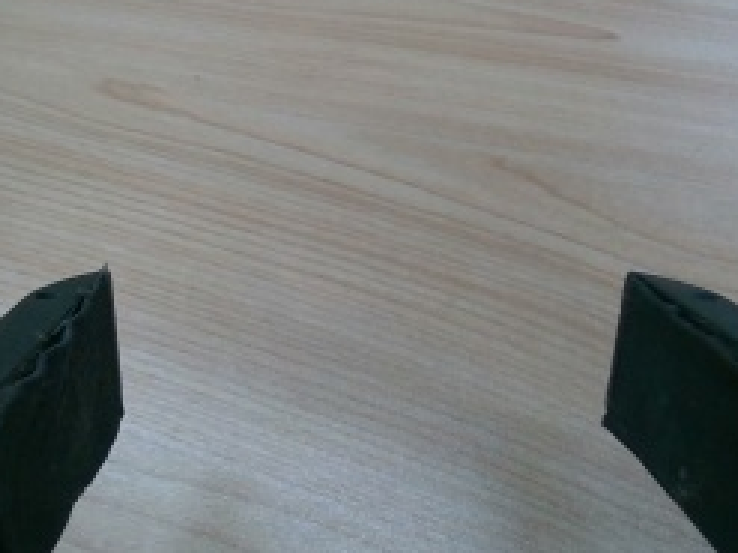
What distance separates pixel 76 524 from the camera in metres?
0.123

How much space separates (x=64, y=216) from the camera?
0.162m

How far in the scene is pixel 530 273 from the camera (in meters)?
0.155

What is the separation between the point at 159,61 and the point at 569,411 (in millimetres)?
150

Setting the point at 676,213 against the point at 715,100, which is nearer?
the point at 676,213

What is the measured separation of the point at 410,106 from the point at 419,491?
104mm

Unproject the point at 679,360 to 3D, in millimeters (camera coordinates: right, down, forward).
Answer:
(38, 10, 84)

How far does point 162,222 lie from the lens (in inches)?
6.34

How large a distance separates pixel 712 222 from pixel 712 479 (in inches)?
3.90

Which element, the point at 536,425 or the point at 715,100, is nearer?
the point at 536,425

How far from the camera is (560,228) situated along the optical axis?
0.161 metres

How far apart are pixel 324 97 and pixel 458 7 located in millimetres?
56

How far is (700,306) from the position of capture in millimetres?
85

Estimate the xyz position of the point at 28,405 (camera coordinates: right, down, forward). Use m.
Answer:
(-0.036, 0.014, 0.066)

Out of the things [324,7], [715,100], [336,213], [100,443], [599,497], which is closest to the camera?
[100,443]

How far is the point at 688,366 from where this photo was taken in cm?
8.3

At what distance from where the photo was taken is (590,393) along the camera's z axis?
0.140 meters

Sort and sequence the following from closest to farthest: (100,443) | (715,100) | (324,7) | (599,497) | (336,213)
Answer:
(100,443)
(599,497)
(336,213)
(715,100)
(324,7)

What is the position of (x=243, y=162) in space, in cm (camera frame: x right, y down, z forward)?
(-3.4, -3.0, 17.1)

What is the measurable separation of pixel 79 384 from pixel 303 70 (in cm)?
13.4

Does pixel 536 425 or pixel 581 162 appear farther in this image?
pixel 581 162

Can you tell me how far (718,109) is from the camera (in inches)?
7.17

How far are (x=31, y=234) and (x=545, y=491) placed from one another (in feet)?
0.442
